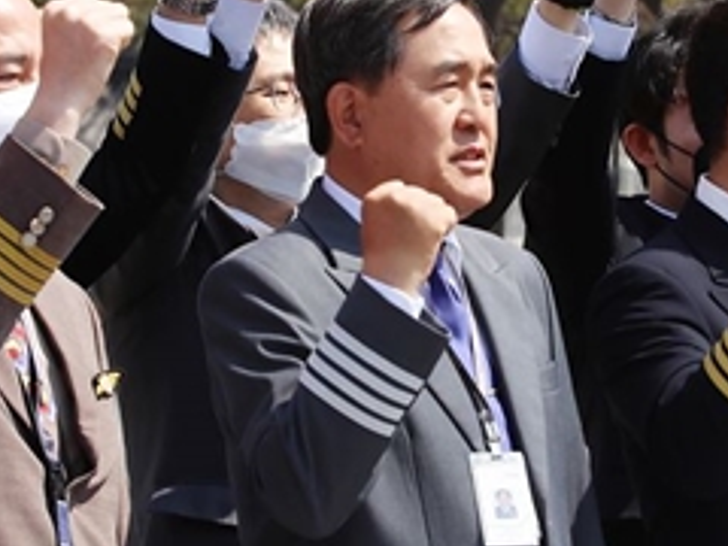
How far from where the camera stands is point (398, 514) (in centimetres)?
415

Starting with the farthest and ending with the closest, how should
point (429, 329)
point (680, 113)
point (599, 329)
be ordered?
point (680, 113) → point (599, 329) → point (429, 329)

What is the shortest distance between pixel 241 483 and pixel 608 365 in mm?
876

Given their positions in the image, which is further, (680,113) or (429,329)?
(680,113)

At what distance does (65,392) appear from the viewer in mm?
4363

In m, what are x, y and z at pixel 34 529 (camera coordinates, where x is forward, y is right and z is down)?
(4.15, -0.50, 0.39)

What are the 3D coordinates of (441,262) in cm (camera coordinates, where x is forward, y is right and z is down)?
(446, 13, -2)

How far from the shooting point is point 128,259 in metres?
5.26

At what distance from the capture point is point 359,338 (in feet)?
13.0

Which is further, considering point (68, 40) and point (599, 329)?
point (599, 329)

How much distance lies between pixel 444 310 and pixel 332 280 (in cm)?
21

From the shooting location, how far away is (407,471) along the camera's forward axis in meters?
4.19

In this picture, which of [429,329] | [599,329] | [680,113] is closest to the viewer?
[429,329]

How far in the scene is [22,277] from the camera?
12.6ft

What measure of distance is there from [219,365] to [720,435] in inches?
33.4

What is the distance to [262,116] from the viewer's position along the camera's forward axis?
561 centimetres

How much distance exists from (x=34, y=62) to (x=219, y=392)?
2.27ft

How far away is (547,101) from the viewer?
17.1 feet

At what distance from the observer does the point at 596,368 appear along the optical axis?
4.93 meters

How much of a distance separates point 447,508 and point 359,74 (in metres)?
0.77

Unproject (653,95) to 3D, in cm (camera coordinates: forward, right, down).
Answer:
(584, 63, -39)

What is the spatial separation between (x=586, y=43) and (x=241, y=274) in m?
1.30

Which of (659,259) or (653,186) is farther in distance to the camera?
(653,186)
